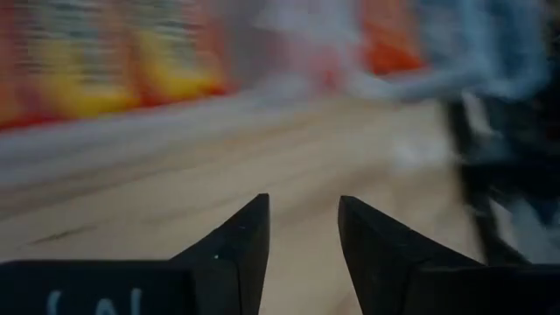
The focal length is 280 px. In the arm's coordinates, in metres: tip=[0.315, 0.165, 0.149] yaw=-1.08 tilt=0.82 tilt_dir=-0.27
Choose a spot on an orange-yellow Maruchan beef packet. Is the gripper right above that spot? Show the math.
Orange-yellow Maruchan beef packet: at (173, 25)
Spot straight below the gripper: (183, 216)
Offset right in the image ~ -0.023 m
Offset up in the image ~ 0.161 m
Image right, in the arm's axes = (cos(yaw), sin(yaw)) = (cos(-1.08), sin(-1.08)) = (0.471, -0.882)
Image up, in the arm's axes = (-sin(yaw), cos(yaw)) = (0.882, 0.471)
Move = offset right * image right + offset up * image up = -0.023 * (0.471, -0.882) + 0.161 * (0.882, 0.471) = (0.131, 0.096) m
New position = tip + move = (0.315, 0.165) + (0.131, 0.096) = (0.446, 0.261) m
Distance to move = sqrt(0.131**2 + 0.096**2) = 0.162 m
Lined up (within 0.02 m)? 0.162 >= 0.02, so no
